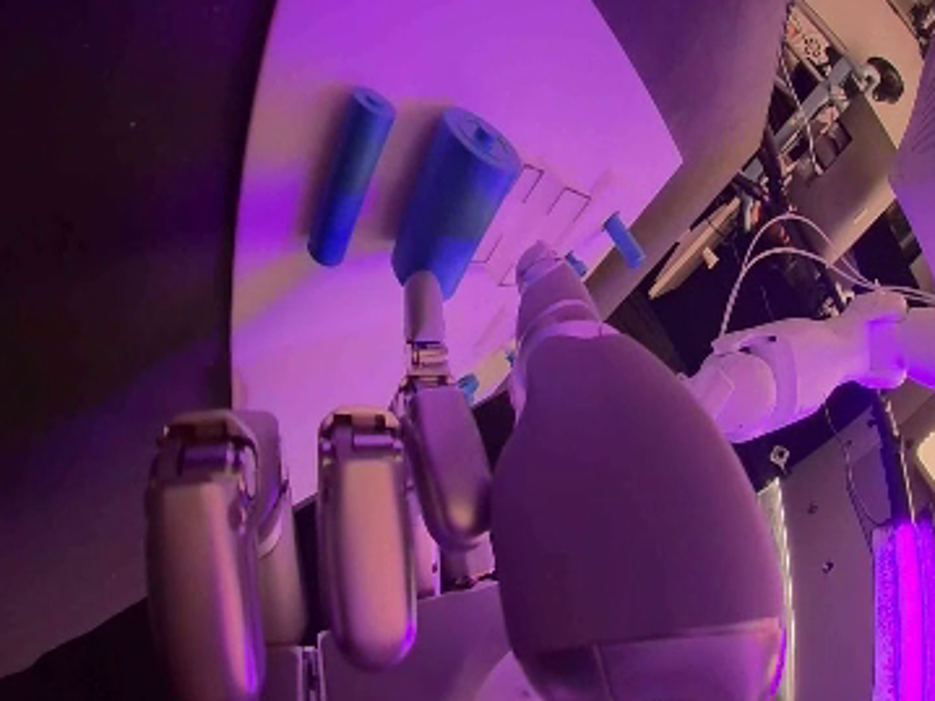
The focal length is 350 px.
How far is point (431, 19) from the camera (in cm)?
8.3
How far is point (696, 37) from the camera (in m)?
0.164
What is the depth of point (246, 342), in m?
0.128
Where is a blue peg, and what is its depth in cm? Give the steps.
Location: (352, 173)
Edges: (319, 261), (377, 93)
Apparent size = sqrt((377 - 319)^2 + (261 - 93)^2) = 178 px
True size ≈ 4.8 cm
Depth = focal length * true size / apparent size = 350 * 4.8 / 178 = 9.4 cm
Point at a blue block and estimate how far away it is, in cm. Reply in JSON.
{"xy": [454, 196], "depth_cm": 11.1}
